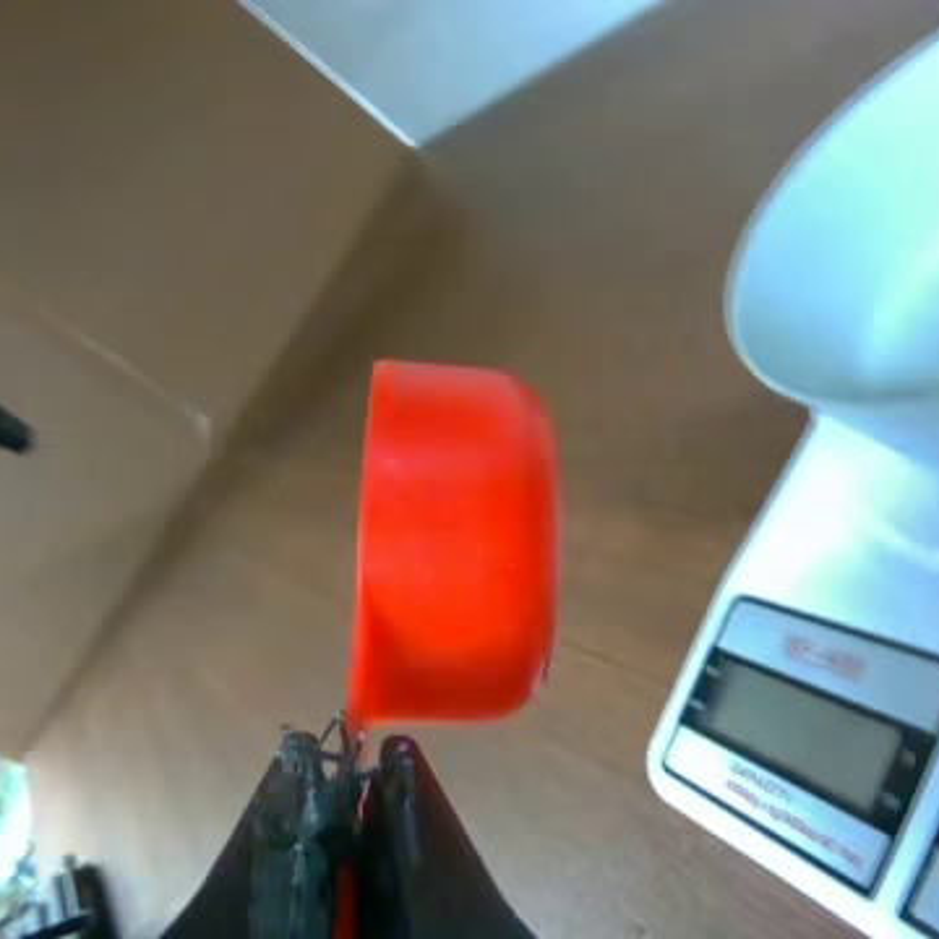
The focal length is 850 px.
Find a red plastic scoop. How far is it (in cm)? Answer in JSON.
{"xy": [457, 588], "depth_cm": 9.1}
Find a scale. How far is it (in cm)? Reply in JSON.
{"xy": [932, 734], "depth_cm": 18.8}
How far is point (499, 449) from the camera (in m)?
0.10
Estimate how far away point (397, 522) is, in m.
0.09
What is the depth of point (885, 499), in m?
0.21
